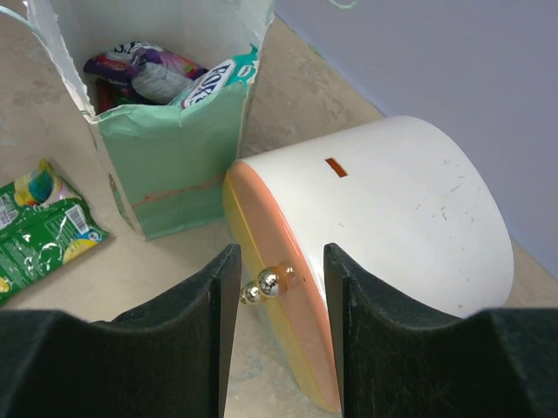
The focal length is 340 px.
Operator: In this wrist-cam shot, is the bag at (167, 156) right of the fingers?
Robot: no
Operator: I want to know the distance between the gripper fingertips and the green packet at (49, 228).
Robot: 379mm
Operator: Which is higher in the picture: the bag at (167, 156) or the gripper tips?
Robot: the bag at (167, 156)
